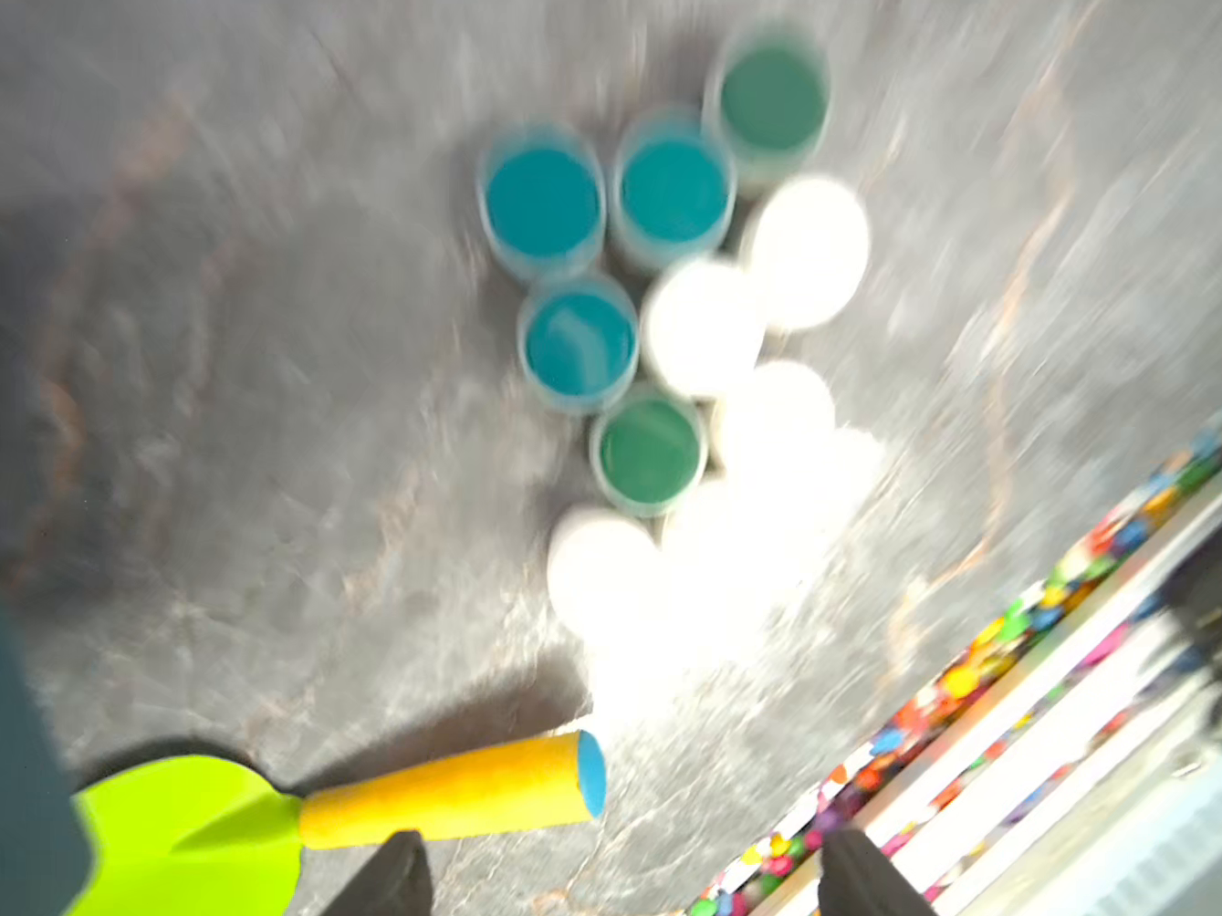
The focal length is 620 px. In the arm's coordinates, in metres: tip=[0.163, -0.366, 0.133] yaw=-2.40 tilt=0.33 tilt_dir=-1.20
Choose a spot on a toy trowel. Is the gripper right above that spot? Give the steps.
Toy trowel: at (436, 794)
Going straight down, the gripper lands at: (579, 639)
Gap right in the image ≈ -0.046 m
Gap up in the image ≈ -0.047 m
Image right, in the arm's axes = (cos(yaw), sin(yaw)) = (cos(-2.40), sin(-2.40)) = (-0.737, -0.675)
Image up, in the arm's axes = (-sin(yaw), cos(yaw)) = (0.675, -0.737)
Move = gap right * image right + gap up * image up = -0.046 * (-0.737, -0.675) + (-0.047) * (0.675, -0.737) = (0.002, 0.066) m
Goal = tip + move = (0.163, -0.366) + (0.002, 0.066) = (0.165, -0.300) m
Distance to move = sqrt(0.002^2 + 0.066^2) = 0.066 m
Lined up (within 0.02 m)? 0.066 >= 0.02, so no
